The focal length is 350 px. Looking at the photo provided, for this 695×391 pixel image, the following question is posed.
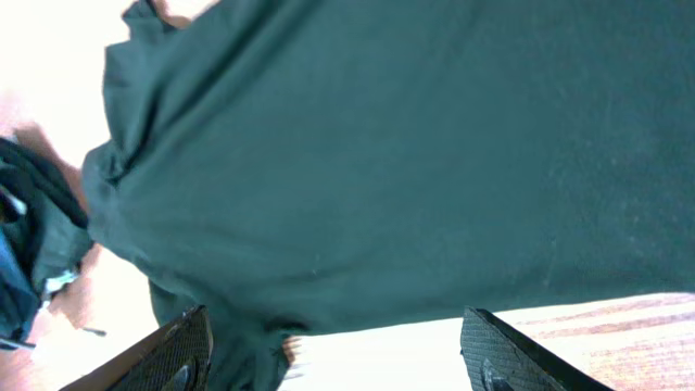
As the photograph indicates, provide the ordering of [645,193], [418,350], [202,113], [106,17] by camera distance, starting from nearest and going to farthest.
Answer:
[645,193] → [418,350] → [202,113] → [106,17]

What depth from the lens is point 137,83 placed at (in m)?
0.41

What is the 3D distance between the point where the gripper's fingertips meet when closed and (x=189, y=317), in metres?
0.04

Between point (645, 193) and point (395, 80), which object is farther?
point (395, 80)

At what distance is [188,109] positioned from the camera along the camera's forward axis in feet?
1.29

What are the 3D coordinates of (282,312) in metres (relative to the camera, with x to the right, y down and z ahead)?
(-0.064, 0.123, 0.367)

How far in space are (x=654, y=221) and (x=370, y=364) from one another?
24.6 cm

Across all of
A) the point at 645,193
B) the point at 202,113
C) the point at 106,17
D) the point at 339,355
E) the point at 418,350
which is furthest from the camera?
the point at 106,17

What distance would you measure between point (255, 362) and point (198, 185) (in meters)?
0.21

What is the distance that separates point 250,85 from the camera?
1.167ft

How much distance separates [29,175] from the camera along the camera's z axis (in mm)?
507

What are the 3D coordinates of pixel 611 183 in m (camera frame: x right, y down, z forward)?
(0.176, -0.008, 0.229)

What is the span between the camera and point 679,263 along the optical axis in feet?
0.72

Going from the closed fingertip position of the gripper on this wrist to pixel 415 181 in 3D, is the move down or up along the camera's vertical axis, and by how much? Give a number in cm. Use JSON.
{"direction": "up", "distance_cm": 4.5}

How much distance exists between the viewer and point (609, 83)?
22.5 centimetres

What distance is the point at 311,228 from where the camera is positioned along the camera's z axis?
34.1 cm

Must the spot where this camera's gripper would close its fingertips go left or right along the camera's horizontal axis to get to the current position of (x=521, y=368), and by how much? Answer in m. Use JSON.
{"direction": "right", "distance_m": 0.034}

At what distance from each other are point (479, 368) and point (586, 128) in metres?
0.21

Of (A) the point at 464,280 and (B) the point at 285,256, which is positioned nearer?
(A) the point at 464,280

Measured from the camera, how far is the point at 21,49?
0.56 meters

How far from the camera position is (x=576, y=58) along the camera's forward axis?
0.760 ft

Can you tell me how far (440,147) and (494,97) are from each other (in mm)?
53

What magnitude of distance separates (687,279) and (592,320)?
59 mm

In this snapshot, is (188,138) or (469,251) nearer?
(469,251)

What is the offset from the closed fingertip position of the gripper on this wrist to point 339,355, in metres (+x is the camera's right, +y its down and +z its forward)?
(-0.004, 0.121, 0.246)

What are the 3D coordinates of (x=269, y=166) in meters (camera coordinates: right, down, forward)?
(-0.075, -0.028, 0.355)

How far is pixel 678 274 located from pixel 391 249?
7.45 inches
